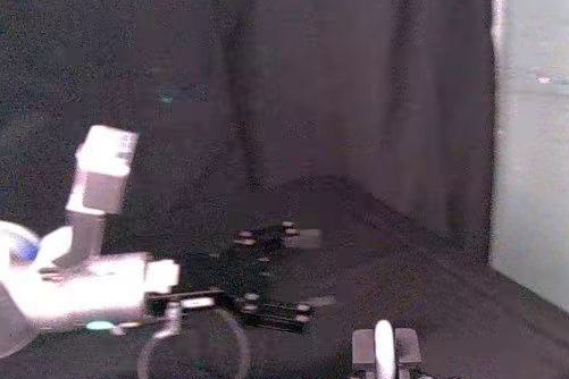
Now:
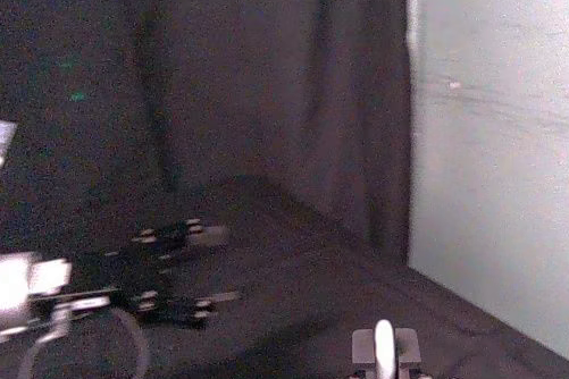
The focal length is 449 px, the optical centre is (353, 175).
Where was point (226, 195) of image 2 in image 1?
[308, 194]
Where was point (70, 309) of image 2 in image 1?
[181, 307]
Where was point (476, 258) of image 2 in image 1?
[564, 262]
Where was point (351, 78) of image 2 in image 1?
[432, 75]
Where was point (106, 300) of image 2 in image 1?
[211, 300]
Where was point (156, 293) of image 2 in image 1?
[258, 295]
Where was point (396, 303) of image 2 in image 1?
[490, 313]
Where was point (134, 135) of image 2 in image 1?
[223, 136]
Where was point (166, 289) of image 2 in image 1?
[266, 292]
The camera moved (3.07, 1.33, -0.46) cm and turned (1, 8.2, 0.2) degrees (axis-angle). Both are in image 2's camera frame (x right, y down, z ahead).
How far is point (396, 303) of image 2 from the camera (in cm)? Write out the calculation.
Match in image 1: (490, 313)
Lens distortion: small
Without the rotation = (490, 313) rotated by (-1, -8.2, -0.2) degrees = (423, 317)
Shift in x = 423 - 396 = 27 px
Pixels from centre = 423 - 353 = 70 px
Depth = (focal length · move right - pixels from centre · move ahead) / shift = (449 · 3.07 - 70 · (-0.46)) / 27 = (1378.43 - (-32.2)) / 27 = 1410.63 / 27 = 52.2 cm
